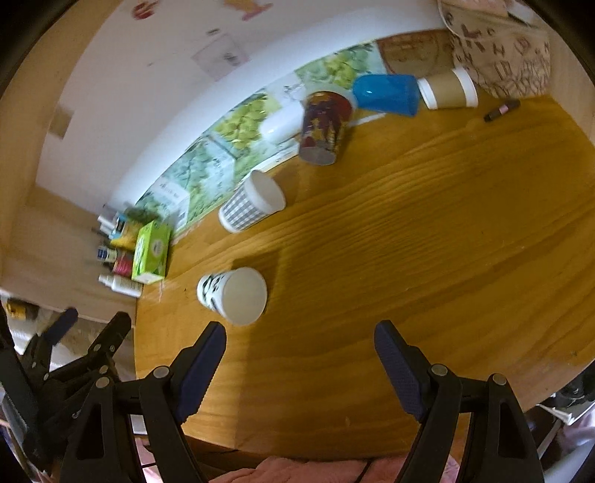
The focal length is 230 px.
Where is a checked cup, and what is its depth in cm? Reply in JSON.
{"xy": [251, 206], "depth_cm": 30.3}
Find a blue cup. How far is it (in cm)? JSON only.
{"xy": [386, 94], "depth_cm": 26.4}
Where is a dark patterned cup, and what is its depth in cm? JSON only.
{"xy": [325, 126], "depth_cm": 27.6}
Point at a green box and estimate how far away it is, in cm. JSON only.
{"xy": [153, 252], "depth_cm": 43.9}
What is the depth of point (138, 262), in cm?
43.3
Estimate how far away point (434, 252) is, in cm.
22.0
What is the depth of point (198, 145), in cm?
39.8
